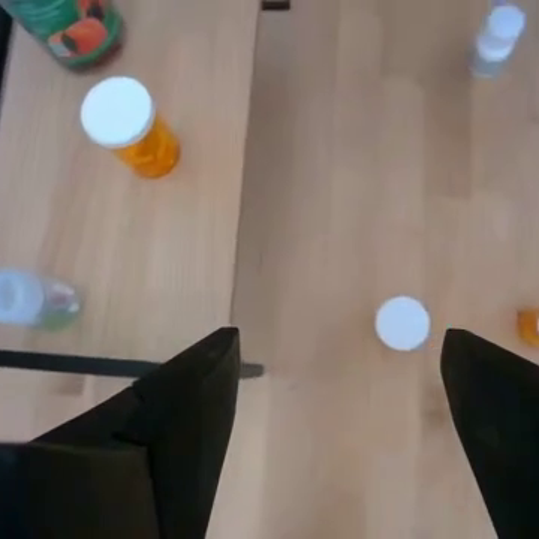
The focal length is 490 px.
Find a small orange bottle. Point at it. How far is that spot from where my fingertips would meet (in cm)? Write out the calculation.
Where the fingertips would meet: pixel (339, 359), depth: about 11.0 cm
Small orange bottle: pixel (126, 128), depth: about 29.7 cm
Ahead = object depth - fingertip depth = 29.7 - 11.0 = 18.7 cm
Right of the fingertips: about -11.3 cm
Down from the fingertips: about -10.9 cm
Distance = sqrt(ahead^2 + right^2 + down^2) = sqrt(18.7^2 + (-11.3)^2 + (-10.9)^2) = 24.4 cm
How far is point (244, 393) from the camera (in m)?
0.464
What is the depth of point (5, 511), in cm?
3.8
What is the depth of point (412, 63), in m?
0.534
